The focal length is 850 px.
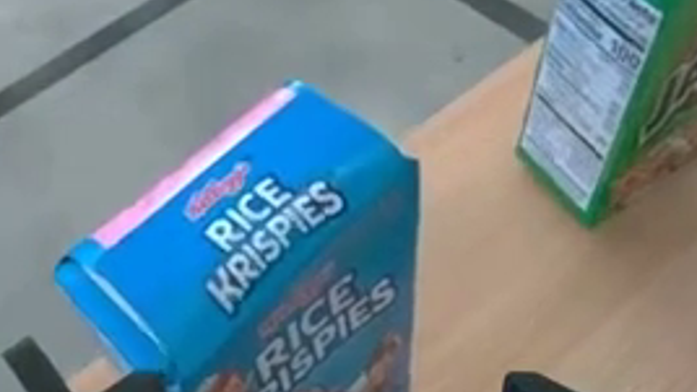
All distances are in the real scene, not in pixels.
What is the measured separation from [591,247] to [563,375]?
52 millimetres

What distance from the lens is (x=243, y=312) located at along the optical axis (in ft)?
0.529

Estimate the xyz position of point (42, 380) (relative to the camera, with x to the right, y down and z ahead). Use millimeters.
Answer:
(-99, 59, 259)

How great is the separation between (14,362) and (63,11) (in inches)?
75.21

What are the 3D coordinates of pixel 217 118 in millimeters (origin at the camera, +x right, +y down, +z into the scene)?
(-279, -161, 1761)

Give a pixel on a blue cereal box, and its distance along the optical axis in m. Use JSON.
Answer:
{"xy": [258, 323], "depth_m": 0.167}

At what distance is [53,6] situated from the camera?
2026 millimetres

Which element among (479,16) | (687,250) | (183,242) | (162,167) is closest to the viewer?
(183,242)

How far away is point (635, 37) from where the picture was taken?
0.772 feet

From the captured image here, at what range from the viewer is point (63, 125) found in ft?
5.825

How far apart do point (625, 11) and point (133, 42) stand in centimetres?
181.0

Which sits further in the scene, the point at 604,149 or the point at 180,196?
the point at 604,149

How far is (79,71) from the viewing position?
6.156 feet

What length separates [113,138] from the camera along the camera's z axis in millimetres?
1744

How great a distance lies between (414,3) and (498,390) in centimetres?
173.4

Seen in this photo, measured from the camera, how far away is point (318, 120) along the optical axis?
0.589 ft

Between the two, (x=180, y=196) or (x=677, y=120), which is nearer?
(x=180, y=196)

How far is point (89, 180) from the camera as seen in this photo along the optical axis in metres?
1.676
